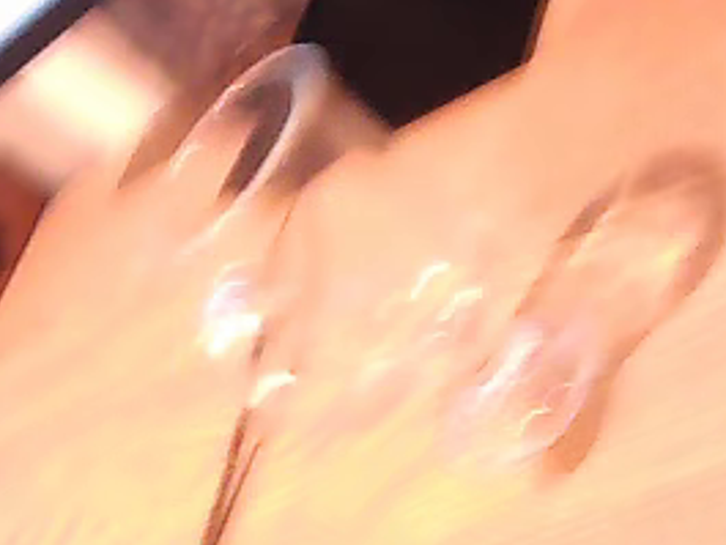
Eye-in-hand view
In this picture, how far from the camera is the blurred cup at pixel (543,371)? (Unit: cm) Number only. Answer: 35.6
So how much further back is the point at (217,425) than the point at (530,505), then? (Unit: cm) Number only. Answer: 15.5
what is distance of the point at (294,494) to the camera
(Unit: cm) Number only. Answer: 41.5
